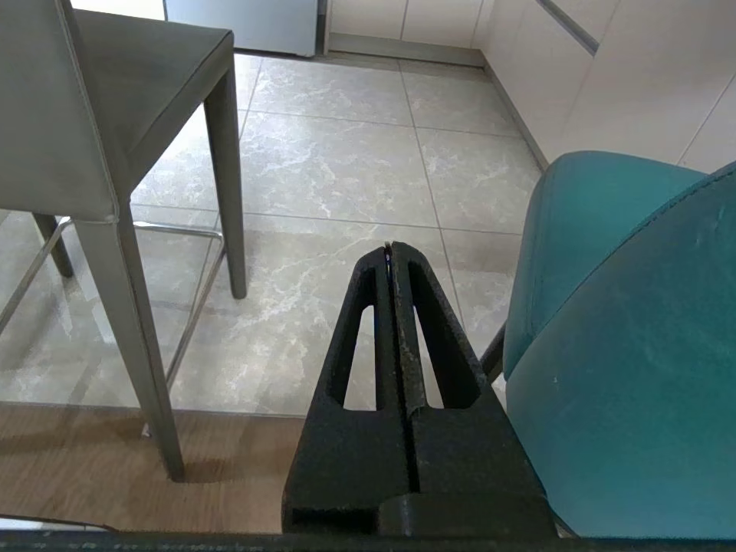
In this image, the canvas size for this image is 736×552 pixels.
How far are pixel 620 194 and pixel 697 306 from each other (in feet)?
0.96

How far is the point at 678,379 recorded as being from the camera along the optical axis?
168mm

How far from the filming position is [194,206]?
50.98 inches

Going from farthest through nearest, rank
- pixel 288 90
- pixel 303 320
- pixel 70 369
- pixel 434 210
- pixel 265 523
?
pixel 288 90 > pixel 434 210 > pixel 303 320 > pixel 70 369 > pixel 265 523

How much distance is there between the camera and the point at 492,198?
4.975 ft

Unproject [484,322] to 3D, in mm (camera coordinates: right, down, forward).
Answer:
(263, 105, 1134)

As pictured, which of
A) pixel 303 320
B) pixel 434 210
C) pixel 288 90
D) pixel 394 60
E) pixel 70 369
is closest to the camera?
pixel 70 369

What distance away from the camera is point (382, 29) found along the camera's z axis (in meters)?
2.12

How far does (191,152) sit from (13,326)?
0.72 metres

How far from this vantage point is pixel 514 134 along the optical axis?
1.84m

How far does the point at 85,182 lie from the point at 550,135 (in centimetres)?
142.8

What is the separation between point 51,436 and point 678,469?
0.91 m

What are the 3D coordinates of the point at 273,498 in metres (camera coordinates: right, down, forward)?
(-0.153, 0.359, 0.789)

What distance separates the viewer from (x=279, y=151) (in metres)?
1.53

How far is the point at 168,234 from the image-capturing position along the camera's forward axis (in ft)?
3.92

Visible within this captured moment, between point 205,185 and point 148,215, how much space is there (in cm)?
19.0

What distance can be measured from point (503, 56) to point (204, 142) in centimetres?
122.6

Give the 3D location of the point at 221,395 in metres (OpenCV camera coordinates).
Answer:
(-0.272, 0.221, 0.905)

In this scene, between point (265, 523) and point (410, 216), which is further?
point (410, 216)

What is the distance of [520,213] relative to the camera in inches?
58.35

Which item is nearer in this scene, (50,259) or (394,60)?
(50,259)

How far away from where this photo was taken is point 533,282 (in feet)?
1.16
